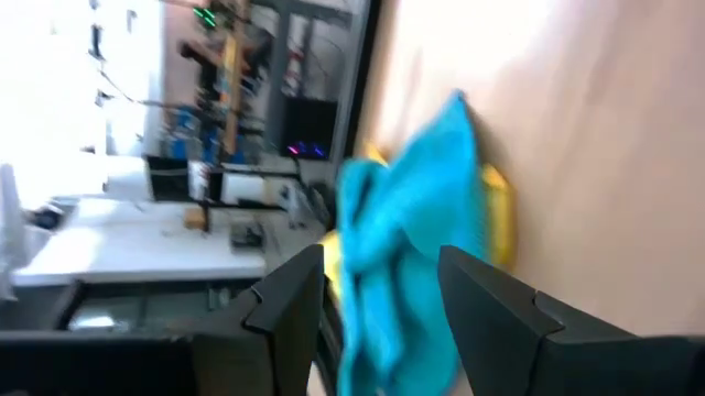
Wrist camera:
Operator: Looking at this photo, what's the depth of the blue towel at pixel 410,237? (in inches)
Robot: 8.5 inches.
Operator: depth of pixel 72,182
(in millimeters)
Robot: 4113 millimeters.
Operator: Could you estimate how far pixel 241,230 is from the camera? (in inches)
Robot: 177.4 inches.
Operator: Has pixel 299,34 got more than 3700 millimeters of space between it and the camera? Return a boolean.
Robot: False
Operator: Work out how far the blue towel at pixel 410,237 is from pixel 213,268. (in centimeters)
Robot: 421.1 centimeters.
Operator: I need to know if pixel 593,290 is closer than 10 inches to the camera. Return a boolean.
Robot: True
